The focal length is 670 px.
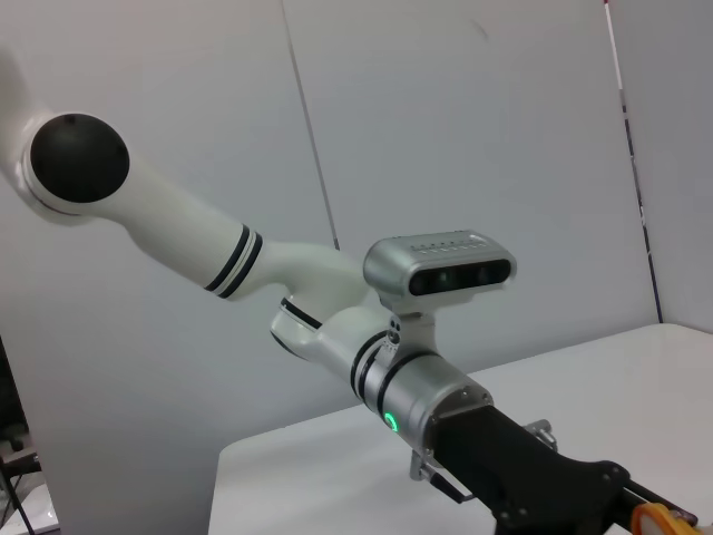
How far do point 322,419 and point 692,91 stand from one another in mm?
621

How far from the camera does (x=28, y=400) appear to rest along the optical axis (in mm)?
822

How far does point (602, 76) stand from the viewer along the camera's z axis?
0.916m

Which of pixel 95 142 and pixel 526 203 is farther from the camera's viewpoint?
pixel 526 203

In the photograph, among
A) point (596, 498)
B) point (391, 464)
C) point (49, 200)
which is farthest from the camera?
point (391, 464)

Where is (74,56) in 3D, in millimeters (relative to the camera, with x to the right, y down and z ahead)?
(-337, -247, 791)

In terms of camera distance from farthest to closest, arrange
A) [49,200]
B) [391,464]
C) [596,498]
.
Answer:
[391,464] → [49,200] → [596,498]

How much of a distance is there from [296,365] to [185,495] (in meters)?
0.218

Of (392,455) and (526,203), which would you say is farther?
(526,203)

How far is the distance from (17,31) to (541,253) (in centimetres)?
70.7

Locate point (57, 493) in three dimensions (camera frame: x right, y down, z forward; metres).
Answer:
(-0.379, 0.277, 0.842)

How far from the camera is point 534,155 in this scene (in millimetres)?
914

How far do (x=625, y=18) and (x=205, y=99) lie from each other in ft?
1.798

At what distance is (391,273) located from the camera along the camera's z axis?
1.515 feet

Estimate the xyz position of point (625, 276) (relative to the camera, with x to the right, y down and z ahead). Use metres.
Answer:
(0.371, 0.011, 0.965)

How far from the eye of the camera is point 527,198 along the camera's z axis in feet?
3.020

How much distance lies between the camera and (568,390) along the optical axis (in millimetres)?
805

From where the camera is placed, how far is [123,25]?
0.796m

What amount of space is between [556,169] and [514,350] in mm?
256

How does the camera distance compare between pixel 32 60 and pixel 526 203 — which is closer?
pixel 32 60

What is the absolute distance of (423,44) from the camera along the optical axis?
2.839ft

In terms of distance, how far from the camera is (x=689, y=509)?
0.532 meters

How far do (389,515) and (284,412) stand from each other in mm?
303
